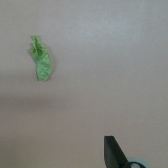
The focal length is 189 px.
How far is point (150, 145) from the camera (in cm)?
65.4
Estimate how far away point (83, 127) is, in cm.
65.4
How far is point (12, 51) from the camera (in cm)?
62.6
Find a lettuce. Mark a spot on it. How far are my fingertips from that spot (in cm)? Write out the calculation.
Where the fingertips would meet: at (49, 138), depth ≈ 16.4 cm
Lettuce: at (40, 64), depth ≈ 61.6 cm
Forward = object depth − fingertip depth = 61.6 − 16.4 = 45.2 cm
Right of the fingertips ≈ -5.7 cm
Down from the fingertips ≈ -7.9 cm
Straight-line distance = √(forward² + right² + down²) = √(45.2² + (-5.7)² + (-7.9)²) = 46.2 cm
